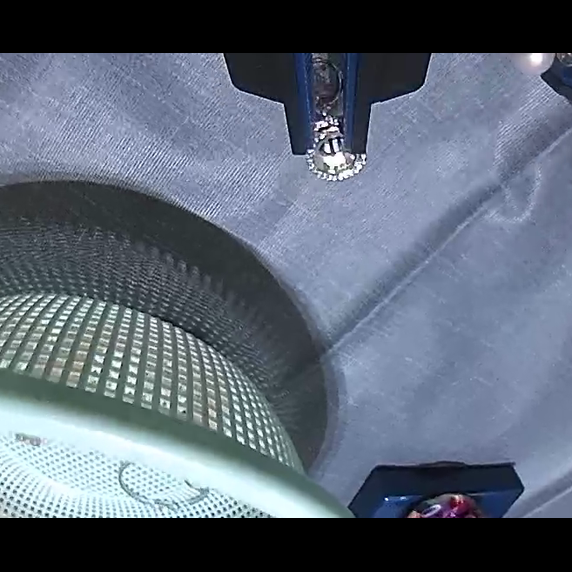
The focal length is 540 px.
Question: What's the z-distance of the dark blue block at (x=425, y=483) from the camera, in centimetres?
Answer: 24.7 cm

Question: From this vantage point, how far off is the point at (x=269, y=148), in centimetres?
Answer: 15.0 cm

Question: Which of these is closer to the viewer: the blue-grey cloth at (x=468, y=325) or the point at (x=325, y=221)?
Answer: the point at (x=325, y=221)

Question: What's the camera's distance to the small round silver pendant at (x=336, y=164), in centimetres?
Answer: 12.4 cm

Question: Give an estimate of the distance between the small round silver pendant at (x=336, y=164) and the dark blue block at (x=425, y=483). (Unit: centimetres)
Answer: 18.5 cm

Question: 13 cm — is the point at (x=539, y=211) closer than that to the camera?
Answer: no

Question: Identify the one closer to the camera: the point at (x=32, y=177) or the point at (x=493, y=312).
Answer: the point at (x=32, y=177)

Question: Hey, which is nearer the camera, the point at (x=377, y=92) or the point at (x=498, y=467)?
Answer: the point at (x=377, y=92)

